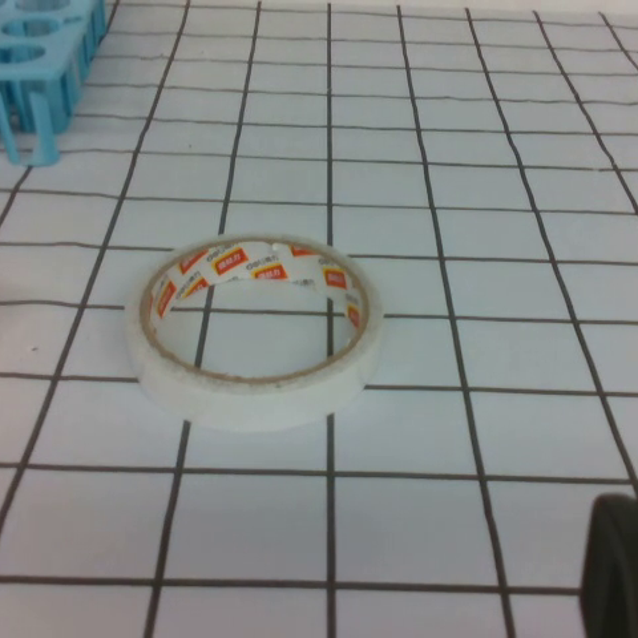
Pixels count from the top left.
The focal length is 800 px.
[request] Looking at the tape roll at [214, 399], how wide is it?
[reply] Close to 3.8 inches.
